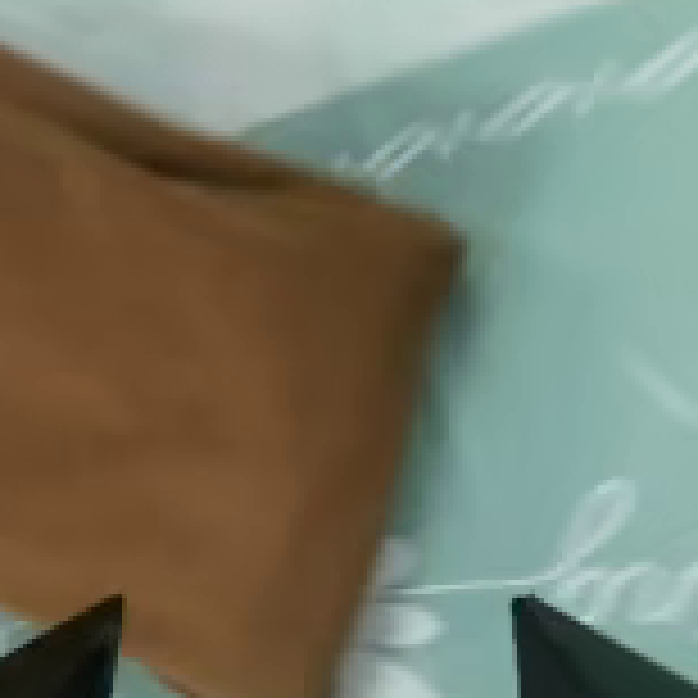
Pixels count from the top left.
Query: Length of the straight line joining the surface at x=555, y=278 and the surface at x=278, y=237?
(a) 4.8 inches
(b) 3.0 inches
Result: (b) 3.0 inches
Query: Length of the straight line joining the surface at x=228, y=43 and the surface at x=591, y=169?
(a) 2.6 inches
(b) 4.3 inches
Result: (b) 4.3 inches
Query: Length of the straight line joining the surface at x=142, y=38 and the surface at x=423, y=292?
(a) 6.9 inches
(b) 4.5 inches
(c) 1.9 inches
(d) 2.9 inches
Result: (b) 4.5 inches
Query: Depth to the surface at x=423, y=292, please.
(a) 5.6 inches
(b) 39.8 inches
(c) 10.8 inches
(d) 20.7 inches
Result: (c) 10.8 inches
